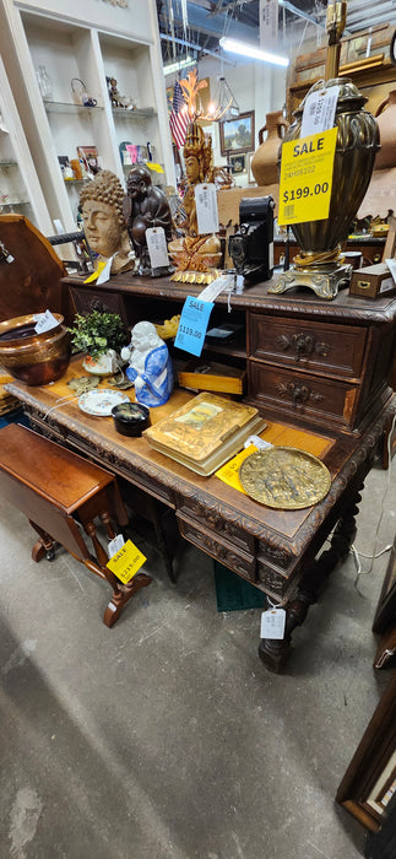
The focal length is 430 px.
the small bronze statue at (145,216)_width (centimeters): 13.6
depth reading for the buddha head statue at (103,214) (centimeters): 136.0
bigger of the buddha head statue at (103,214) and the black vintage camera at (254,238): buddha head statue
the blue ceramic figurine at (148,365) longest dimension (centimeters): 24.8
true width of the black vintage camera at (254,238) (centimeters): 10.8
